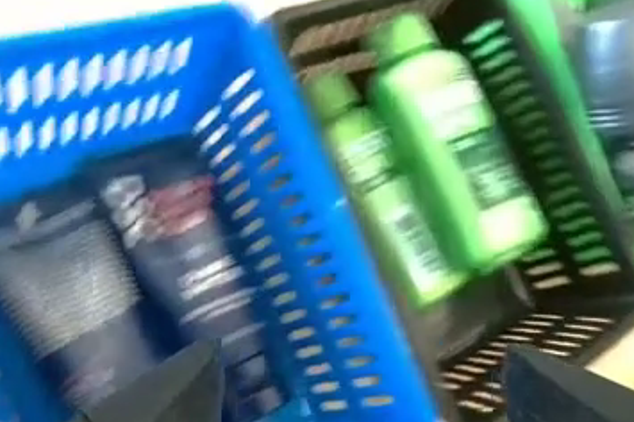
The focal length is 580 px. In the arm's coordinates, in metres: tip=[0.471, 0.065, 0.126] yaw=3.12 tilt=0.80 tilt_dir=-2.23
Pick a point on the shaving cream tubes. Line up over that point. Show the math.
Shaving cream tubes: pixel (120, 297)
Spot straight below the gripper: (182, 390)
Error right in the image ≈ -0.026 m
Error up in the image ≈ 0.028 m
Image right, in the arm's axes = (cos(yaw), sin(yaw)) = (cos(3.12), sin(3.12)) = (-1.000, 0.022)
Image up, in the arm's axes = (-sin(yaw), cos(yaw)) = (-0.022, -1.000)
Move = error right × image right + error up × image up = -0.026 × (-1.000, 0.022) + 0.028 × (-0.022, -1.000) = (0.025, -0.029) m
Goal = tip + move = (0.471, 0.065) + (0.025, -0.029) = (0.496, 0.036) m
Distance to move = √(0.025² + (-0.029)²) = 0.038 m
Already lined up (within 0.02 m)? 0.038 ≥ 0.02, so no
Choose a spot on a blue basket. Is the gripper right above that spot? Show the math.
Blue basket: pixel (4, 92)
Spot straight below the gripper: (182, 390)
Error right in the image ≈ -0.067 m
Error up in the image ≈ 0.074 m
Image right, in the arm's axes = (cos(yaw), sin(yaw)) = (cos(3.12), sin(3.12)) = (-1.000, 0.022)
Image up, in the arm's axes = (-sin(yaw), cos(yaw)) = (-0.022, -1.000)
Move = error right × image right + error up × image up = -0.067 × (-1.000, 0.022) + 0.074 × (-0.022, -1.000) = (0.065, -0.075) m
Goal = tip + move = (0.471, 0.065) + (0.065, -0.075) = (0.536, -0.010) m
Distance to move = √(0.065² + (-0.075)²) = 0.099 m
Lined up (within 0.02 m)? 0.099 ≥ 0.02, so no
